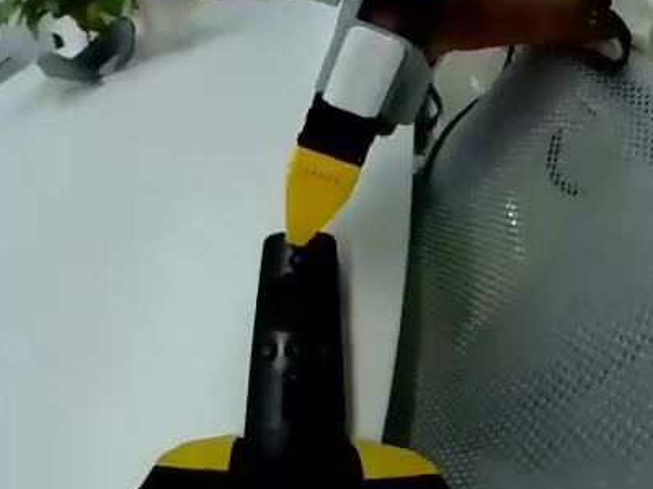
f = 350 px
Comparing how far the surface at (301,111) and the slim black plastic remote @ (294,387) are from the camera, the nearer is the slim black plastic remote @ (294,387).
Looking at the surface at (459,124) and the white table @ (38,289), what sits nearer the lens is the white table @ (38,289).
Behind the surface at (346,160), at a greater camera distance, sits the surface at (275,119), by 6.4 in.
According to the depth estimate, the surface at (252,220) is 7.9 in from the camera.
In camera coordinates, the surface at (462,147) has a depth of 7.8 in.
